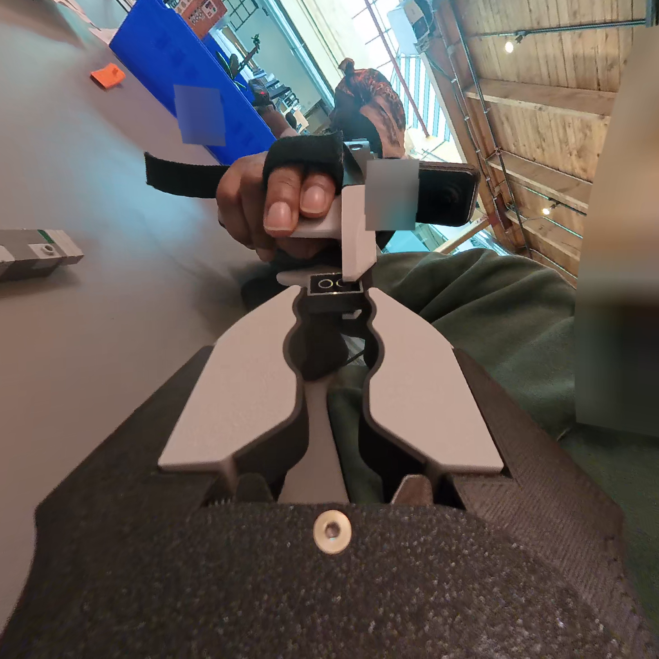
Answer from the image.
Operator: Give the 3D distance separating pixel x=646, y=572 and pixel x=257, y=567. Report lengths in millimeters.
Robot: 262
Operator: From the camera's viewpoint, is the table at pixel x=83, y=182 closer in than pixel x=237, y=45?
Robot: yes
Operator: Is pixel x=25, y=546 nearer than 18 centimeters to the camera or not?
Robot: yes
